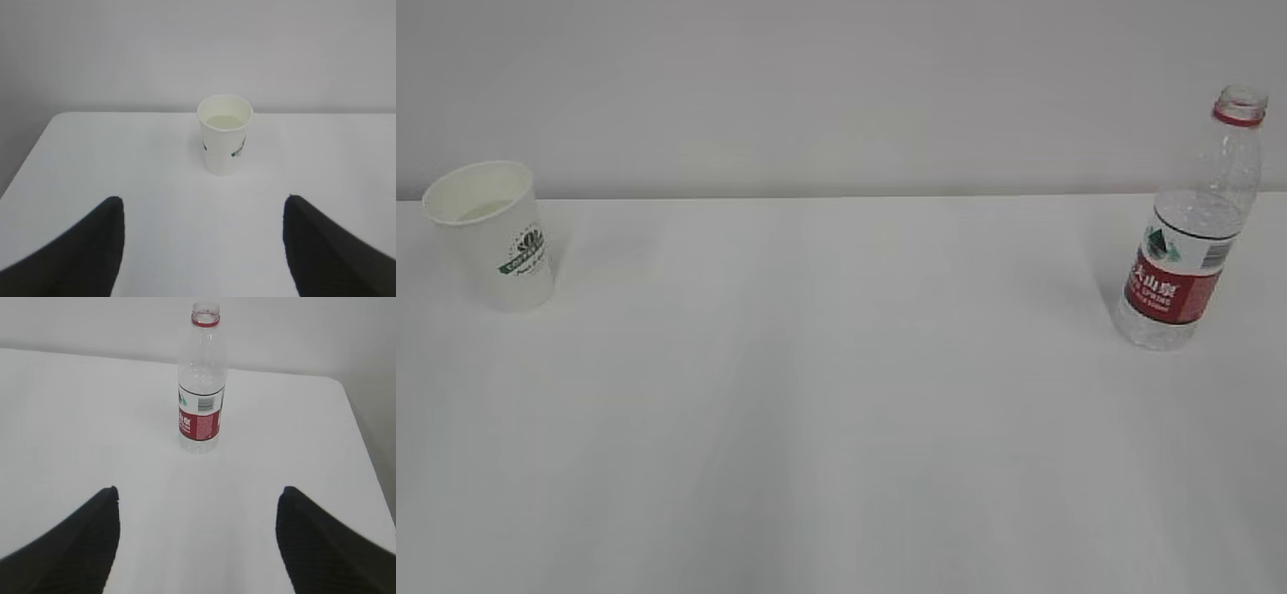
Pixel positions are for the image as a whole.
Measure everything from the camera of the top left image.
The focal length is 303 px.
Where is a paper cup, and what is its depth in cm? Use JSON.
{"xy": [225, 133], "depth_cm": 41.6}
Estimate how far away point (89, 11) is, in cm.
51.8
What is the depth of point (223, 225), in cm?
44.0
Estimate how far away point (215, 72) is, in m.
0.59
